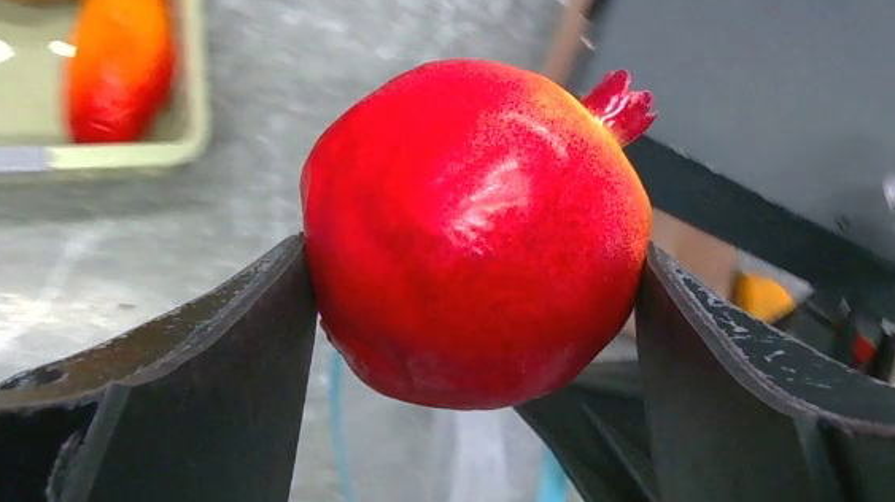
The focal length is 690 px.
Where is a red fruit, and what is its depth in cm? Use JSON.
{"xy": [472, 191], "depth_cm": 11.3}
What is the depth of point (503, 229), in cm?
11.3
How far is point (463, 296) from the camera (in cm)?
11.2
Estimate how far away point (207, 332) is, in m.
0.09
